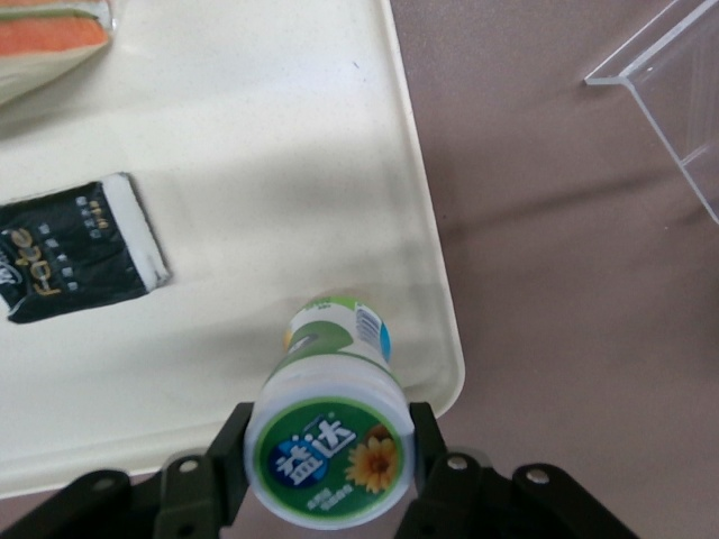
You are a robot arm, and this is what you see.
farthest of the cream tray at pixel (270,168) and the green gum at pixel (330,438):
cream tray
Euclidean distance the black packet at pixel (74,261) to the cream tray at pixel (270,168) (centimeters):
9.4
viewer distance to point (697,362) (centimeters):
22.9
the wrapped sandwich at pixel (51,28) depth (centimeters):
15.7
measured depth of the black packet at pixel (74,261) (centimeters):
18.7
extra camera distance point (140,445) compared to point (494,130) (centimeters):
6.9
